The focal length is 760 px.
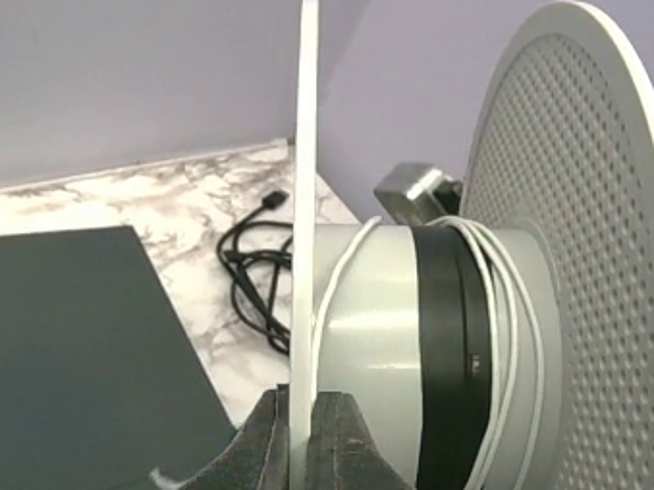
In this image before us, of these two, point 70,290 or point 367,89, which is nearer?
point 70,290

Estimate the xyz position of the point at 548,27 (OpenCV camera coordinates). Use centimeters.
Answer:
(5.4, -5.3, 18.8)

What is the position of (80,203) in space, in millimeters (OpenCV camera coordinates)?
(-268, -44, 834)

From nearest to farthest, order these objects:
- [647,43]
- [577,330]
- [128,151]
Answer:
[577,330], [647,43], [128,151]

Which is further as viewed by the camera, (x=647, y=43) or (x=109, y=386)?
(x=647, y=43)

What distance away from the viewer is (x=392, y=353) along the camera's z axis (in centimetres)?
17.2

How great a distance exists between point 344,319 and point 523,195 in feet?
0.199

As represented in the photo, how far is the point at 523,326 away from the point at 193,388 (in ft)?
1.762

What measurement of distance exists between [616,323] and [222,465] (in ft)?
0.273

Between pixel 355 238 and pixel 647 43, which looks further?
pixel 647 43

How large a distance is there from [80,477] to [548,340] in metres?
0.491

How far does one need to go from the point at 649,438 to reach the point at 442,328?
0.183 feet

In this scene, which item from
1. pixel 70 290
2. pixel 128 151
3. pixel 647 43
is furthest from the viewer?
pixel 128 151

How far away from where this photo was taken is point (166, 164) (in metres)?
0.940

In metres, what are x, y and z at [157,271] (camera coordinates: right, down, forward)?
(-0.180, 0.029, 0.810)

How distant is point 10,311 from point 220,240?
28.0 cm

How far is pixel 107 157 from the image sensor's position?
2.900ft

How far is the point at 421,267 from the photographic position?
0.182 meters

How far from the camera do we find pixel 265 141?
3.491ft

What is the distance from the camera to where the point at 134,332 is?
0.687 metres

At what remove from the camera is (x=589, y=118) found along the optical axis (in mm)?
162

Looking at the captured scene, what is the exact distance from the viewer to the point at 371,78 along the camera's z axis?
1.010 metres

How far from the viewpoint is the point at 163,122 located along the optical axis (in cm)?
90.0
